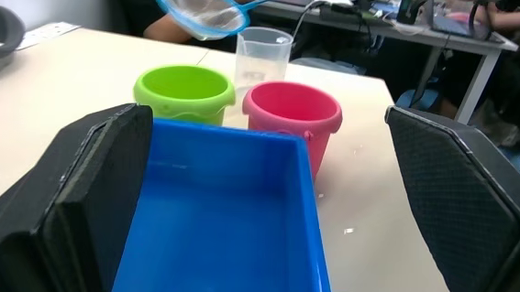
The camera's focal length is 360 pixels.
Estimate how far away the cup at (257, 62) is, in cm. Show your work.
True size ≈ 9.0 cm
Endpoints: (235, 61), (287, 65)
Size in pixels = sqrt((287 - 235)^2 + (65 - 61)^2) = 52 px
Distance from the camera = focal length * true size / size in pixels = 360 * 9.0 / 52 = 62.3 cm
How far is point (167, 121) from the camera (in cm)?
37.7
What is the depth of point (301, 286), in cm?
24.2
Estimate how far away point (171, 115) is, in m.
0.392
